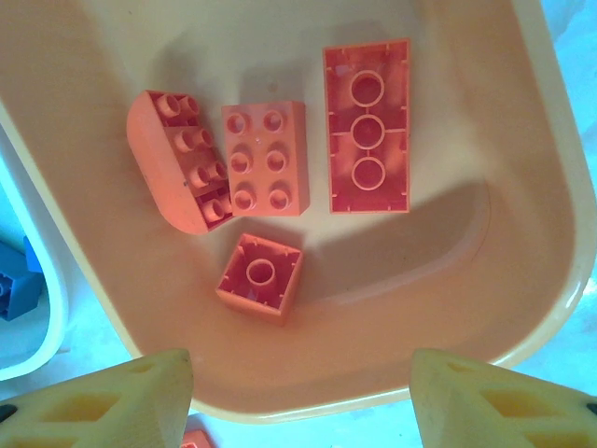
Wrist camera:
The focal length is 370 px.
Depth-wise, of the surface at x=452, y=171 and the orange tub at x=522, y=233, the nearer is the orange tub at x=522, y=233.
Depth-wise, of the surface at x=473, y=333 and the surface at x=83, y=84, the nearer is the surface at x=473, y=333.
From where the picture was taken, the surface at x=64, y=187 is about 13.9 centimeters away.
The surface at x=275, y=114 has a depth from the camera of 15.0 centimeters.
From the viewpoint of this photo, the surface at x=43, y=217 is 14.3 centimeters away.
